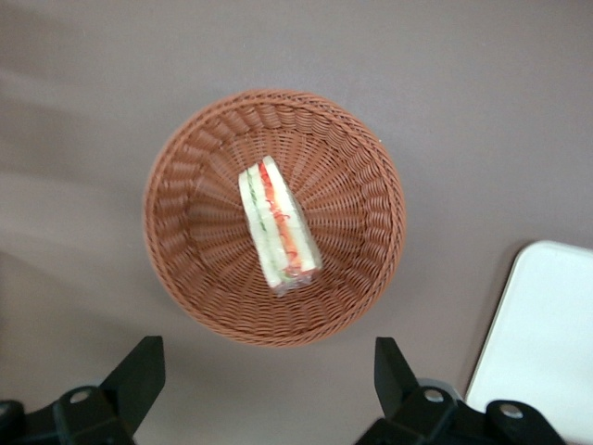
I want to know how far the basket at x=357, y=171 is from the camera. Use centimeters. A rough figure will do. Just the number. 42
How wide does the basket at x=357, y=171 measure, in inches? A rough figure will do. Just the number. 11
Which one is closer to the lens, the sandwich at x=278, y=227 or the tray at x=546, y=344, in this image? sandwich
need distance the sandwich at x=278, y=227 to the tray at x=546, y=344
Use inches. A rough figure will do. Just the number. 16
